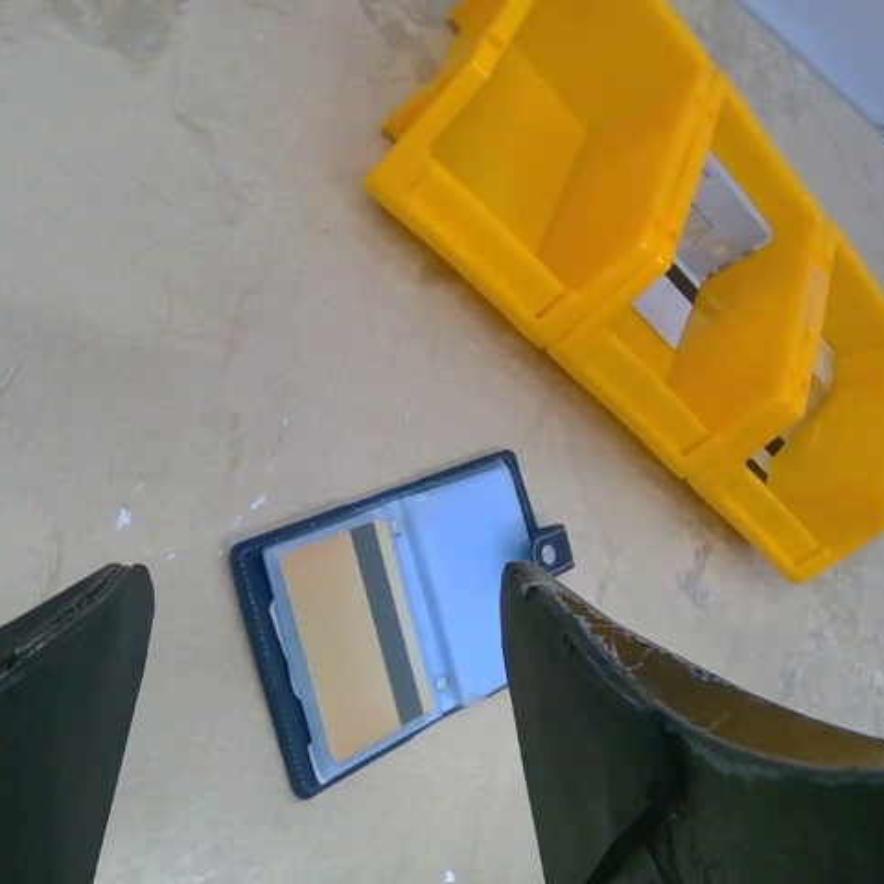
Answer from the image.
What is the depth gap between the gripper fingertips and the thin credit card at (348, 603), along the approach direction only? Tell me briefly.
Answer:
Roughly 9.0 cm.
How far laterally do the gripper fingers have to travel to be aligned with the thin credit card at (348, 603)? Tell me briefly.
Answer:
0.2 cm to the right, roughly.
